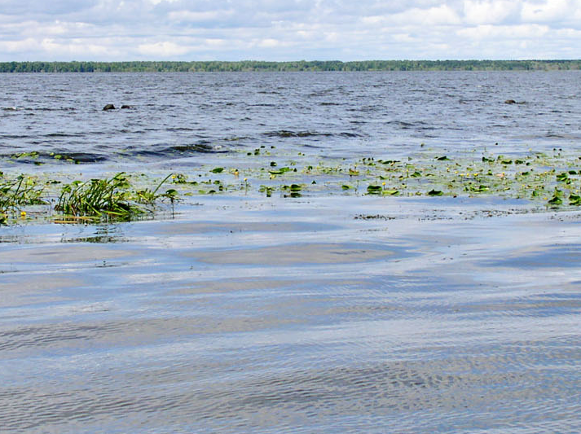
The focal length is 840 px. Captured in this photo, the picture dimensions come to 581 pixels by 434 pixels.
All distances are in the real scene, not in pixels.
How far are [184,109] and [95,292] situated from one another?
153ft

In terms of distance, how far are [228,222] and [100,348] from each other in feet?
23.0

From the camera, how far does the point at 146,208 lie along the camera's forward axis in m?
14.7

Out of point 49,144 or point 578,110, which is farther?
point 578,110

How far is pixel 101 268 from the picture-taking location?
9.65 m

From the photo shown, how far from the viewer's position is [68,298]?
8.13 meters

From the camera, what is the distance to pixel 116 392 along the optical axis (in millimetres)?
5409

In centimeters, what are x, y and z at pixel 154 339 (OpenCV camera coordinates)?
(-108, 98, 667)

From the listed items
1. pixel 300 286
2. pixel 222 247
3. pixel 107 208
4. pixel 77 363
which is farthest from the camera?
pixel 107 208

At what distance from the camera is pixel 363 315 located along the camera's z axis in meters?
7.43

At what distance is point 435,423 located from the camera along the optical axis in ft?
15.8

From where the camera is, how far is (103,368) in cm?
591

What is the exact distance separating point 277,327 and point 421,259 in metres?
3.53

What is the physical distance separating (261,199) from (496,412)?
1146 cm

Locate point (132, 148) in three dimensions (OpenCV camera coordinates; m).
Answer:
(-5.37, -2.32, 28.29)

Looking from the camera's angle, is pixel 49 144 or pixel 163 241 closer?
pixel 163 241

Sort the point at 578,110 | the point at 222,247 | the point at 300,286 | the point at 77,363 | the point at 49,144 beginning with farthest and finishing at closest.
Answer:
the point at 578,110 → the point at 49,144 → the point at 222,247 → the point at 300,286 → the point at 77,363

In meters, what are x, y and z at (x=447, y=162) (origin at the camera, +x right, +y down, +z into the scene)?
(4.34, -1.51, 23.26)

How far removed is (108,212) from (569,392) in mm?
9694

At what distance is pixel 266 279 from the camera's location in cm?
908

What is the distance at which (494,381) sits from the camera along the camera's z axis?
5.56 metres

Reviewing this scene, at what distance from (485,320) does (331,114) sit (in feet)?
141

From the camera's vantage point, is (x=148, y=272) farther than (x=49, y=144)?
No
